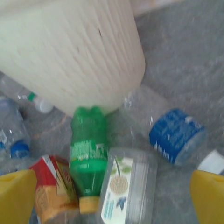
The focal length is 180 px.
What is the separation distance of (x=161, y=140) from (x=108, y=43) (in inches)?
5.64

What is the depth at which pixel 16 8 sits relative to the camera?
0.161 metres

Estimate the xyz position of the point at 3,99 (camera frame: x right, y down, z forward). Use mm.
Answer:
(-272, -32, 455)

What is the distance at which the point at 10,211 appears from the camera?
7.2cm

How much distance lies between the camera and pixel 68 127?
37.6 centimetres

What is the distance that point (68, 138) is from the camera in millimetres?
361

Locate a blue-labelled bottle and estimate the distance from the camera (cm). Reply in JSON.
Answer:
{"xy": [175, 134], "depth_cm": 21.4}

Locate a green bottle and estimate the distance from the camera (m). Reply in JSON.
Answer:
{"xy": [85, 149], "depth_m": 0.264}

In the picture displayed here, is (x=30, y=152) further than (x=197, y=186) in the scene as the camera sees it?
Yes

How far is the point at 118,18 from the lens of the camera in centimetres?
23.9

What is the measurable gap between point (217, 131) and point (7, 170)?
1.115 feet

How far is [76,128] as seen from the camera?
29.0 cm

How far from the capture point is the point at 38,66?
0.224 m

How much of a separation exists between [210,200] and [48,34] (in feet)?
0.652

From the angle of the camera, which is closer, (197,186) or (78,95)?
(197,186)

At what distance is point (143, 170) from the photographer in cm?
22.0

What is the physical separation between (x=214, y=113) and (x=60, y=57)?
0.232 metres

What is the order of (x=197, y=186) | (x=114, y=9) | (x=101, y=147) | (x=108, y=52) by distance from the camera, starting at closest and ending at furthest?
(x=197, y=186)
(x=114, y=9)
(x=108, y=52)
(x=101, y=147)

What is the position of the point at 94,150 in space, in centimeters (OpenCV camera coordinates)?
(-2.6, 5.6, 26.6)

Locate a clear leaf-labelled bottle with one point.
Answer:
(125, 182)
